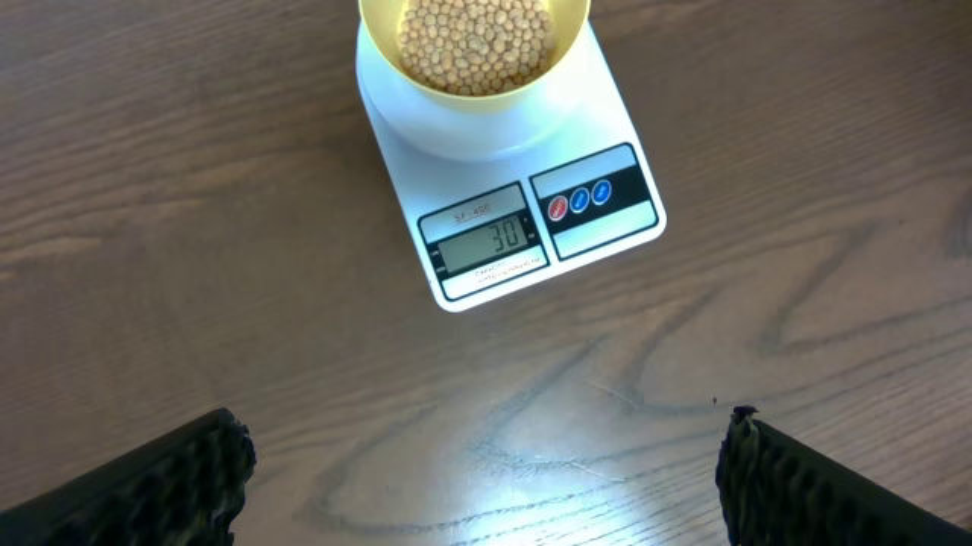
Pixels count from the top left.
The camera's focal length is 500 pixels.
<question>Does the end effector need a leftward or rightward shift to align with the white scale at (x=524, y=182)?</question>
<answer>right</answer>
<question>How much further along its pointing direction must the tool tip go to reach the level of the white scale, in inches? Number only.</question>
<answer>8.9</answer>
